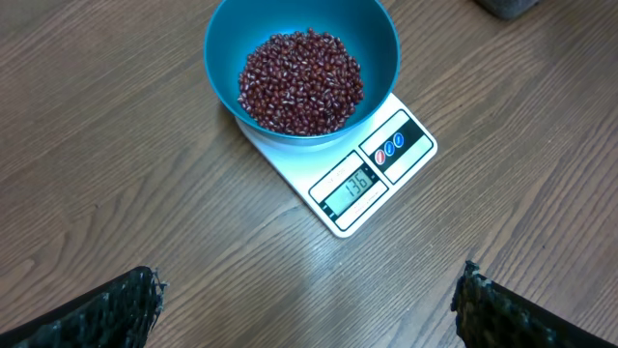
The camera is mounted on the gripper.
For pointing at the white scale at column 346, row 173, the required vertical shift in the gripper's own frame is down.
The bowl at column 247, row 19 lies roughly 28.4 cm from the fingertips.
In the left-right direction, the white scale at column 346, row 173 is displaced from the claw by 3.7 cm to the right.
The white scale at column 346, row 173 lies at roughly 32.5 cm from the camera.
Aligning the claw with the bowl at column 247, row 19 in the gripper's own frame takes 6.1 cm to the left and 7.4 cm up.
